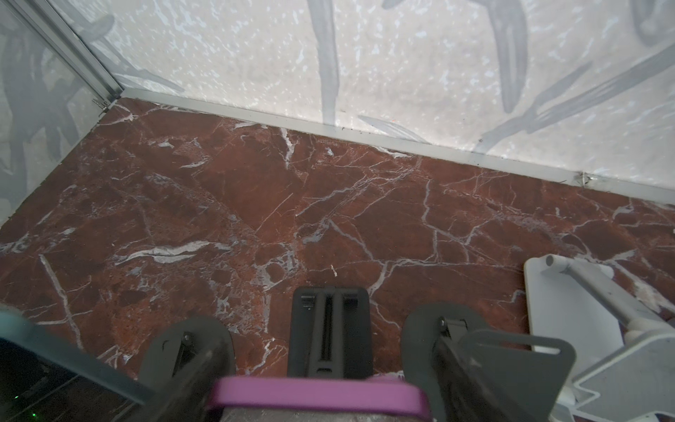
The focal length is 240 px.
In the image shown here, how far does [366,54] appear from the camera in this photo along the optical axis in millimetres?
257

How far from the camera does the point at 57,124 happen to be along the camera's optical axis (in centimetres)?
37.0

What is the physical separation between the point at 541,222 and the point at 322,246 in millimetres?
228

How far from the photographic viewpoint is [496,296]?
218 millimetres

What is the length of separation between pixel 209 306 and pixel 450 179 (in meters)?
0.286

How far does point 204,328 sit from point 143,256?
0.107 metres

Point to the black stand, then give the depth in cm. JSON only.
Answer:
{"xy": [329, 329], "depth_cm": 17.1}

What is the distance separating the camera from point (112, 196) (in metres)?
0.292

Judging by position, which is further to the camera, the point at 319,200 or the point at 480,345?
the point at 319,200

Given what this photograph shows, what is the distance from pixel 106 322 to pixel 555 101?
1.594 feet

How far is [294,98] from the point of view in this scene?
1.089ft

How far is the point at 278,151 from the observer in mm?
307

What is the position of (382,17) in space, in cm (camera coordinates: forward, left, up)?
(22.5, -5.1, 17.3)

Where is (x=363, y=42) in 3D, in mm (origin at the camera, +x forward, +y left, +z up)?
(248, -36, 166)

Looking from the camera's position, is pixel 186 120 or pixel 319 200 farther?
pixel 186 120

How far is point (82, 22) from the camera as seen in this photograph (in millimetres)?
330

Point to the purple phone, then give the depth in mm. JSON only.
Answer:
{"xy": [317, 396], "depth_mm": 69}

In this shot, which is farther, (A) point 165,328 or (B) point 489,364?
(A) point 165,328

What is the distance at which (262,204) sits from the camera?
10.80 inches
